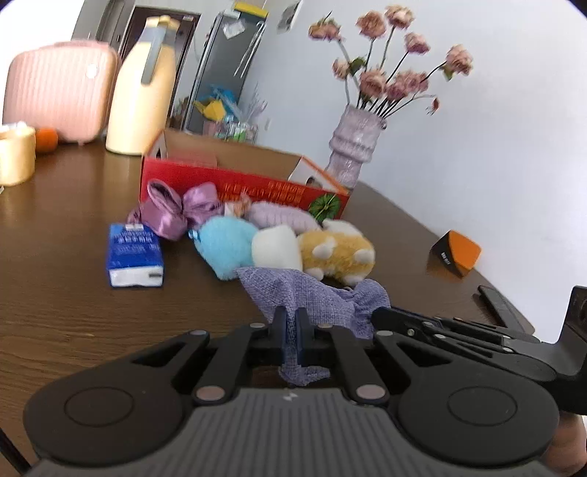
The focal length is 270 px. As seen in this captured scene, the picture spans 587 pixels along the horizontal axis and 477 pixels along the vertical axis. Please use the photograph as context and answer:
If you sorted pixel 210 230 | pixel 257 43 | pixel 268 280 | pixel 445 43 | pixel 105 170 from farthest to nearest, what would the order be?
pixel 257 43, pixel 445 43, pixel 105 170, pixel 210 230, pixel 268 280

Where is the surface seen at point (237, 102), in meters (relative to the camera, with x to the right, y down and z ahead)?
(-0.612, -1.621, 2.770)

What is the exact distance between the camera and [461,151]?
640 mm

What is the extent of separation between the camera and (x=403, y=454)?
37 millimetres

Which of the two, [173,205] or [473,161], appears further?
[473,161]

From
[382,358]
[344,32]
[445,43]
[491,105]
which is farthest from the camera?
[344,32]

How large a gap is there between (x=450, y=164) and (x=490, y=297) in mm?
421

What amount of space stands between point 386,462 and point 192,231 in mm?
272

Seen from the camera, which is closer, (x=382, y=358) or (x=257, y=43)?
(x=382, y=358)

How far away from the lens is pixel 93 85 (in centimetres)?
39.7

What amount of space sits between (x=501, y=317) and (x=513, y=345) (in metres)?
0.336

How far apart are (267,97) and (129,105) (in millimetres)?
1861

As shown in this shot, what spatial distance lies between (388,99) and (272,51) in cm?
203.4

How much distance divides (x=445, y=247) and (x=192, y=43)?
4745mm

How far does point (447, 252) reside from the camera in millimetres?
548

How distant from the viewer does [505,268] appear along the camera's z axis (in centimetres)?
52.4

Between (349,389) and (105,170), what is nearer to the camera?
(349,389)

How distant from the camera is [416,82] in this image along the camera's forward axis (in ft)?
1.838

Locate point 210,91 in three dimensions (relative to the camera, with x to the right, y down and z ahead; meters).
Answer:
(-0.876, -1.652, 2.510)

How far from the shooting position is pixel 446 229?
695 mm

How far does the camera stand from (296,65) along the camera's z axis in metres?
1.628

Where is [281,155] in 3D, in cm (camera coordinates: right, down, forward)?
(-2.4, -20.5, 60.0)

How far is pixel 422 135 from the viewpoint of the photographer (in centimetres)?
76.5
